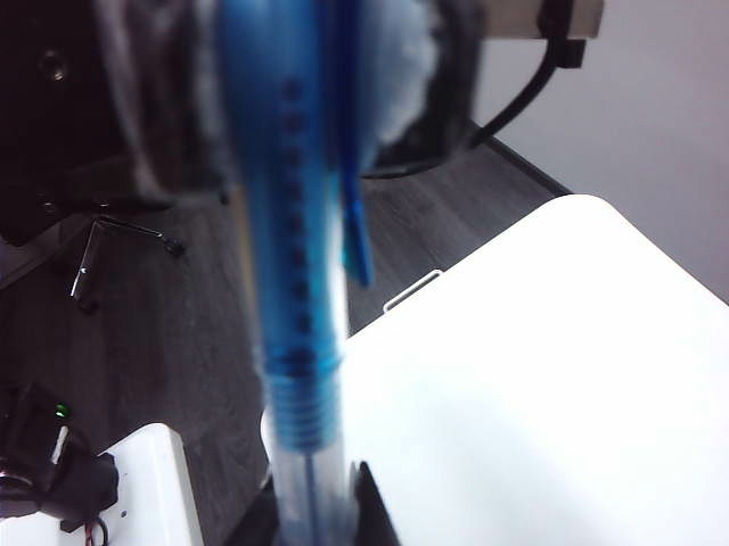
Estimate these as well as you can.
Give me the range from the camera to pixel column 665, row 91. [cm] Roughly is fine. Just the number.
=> 94
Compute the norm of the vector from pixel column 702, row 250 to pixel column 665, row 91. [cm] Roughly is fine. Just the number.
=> 37
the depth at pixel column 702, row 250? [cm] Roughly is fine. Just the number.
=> 110
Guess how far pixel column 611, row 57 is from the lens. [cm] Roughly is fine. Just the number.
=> 101
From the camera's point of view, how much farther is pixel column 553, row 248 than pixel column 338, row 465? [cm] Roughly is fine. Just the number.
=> 50
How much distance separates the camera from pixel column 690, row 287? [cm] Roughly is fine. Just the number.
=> 50
